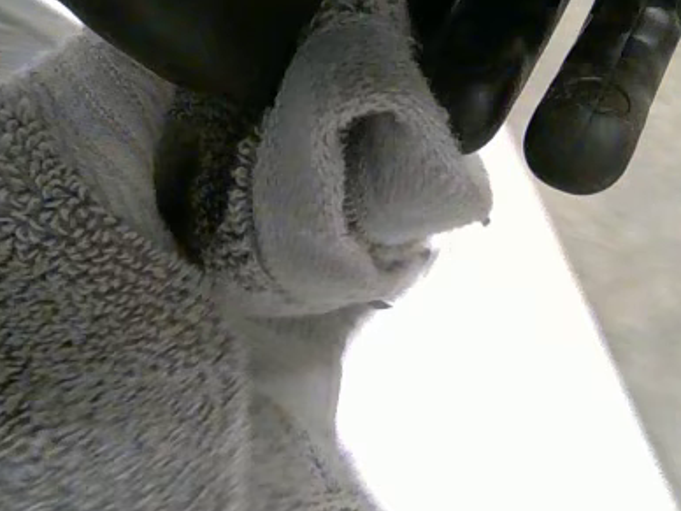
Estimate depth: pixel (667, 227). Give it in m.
roughly 0.594 metres
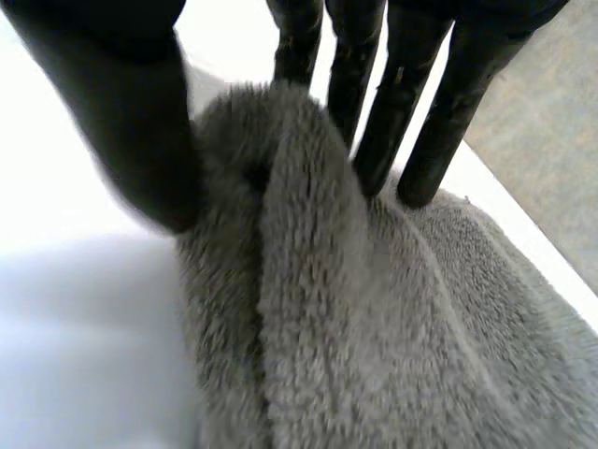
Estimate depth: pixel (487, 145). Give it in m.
roughly 0.766 metres
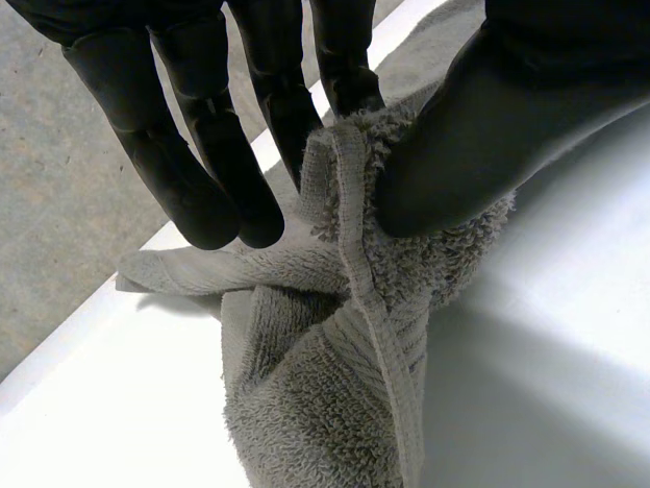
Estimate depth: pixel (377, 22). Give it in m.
roughly 0.725 metres
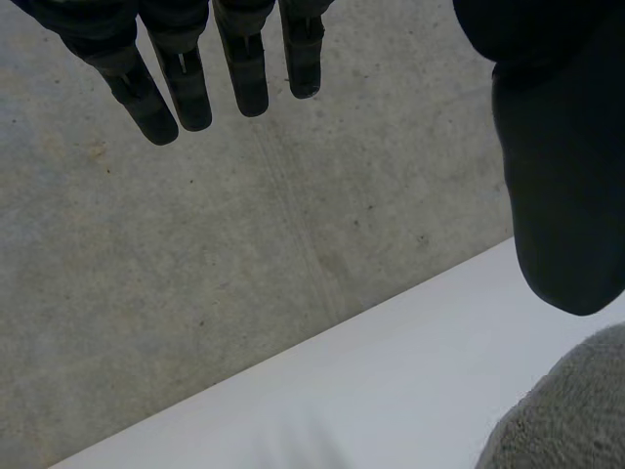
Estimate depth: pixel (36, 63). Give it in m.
roughly 0.556 metres
